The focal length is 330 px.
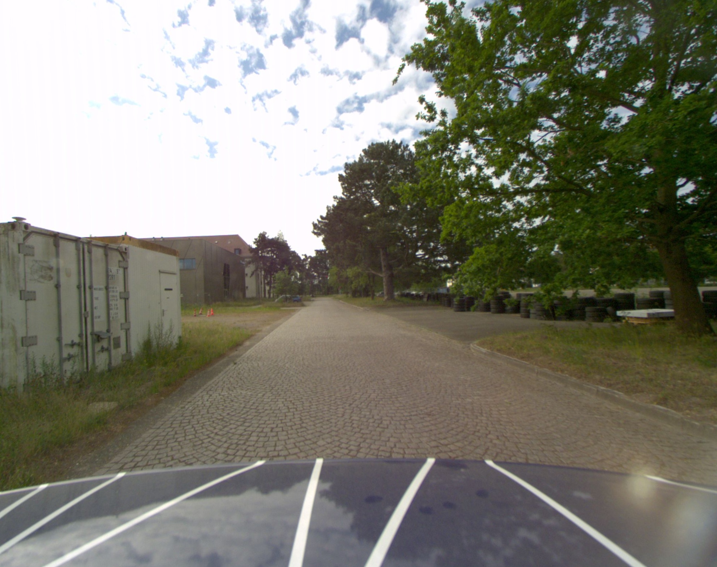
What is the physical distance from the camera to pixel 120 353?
20.0ft

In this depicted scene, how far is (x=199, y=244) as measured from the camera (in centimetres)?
4659

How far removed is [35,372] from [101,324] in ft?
4.98

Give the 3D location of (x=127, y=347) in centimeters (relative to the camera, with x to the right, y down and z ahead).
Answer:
(-480, 132, 626)

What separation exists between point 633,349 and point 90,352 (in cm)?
1045

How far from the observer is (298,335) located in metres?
12.5

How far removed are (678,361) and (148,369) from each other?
1002 centimetres

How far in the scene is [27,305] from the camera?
13.3 feet

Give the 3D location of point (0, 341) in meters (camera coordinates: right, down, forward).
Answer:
(-4.78, 0.76, 3.84)

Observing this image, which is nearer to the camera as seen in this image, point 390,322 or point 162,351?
point 162,351

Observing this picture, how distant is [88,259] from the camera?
17.6ft

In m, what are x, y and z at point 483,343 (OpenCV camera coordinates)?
(3.58, 1.77, 10.19)

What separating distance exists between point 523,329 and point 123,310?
1307 centimetres

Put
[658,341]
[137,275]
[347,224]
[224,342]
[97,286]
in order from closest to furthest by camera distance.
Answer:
1. [97,286]
2. [137,275]
3. [658,341]
4. [224,342]
5. [347,224]

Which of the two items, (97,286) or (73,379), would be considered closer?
(73,379)

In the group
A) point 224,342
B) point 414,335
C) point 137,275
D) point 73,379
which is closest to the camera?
point 73,379

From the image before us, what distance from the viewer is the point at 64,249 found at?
15.6 ft

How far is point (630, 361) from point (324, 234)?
1163 inches

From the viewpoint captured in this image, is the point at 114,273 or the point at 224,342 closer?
the point at 114,273

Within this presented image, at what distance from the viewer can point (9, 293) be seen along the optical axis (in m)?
3.87

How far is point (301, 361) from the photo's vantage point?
7.85m

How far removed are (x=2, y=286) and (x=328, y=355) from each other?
257 inches

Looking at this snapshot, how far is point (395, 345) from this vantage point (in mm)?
10411
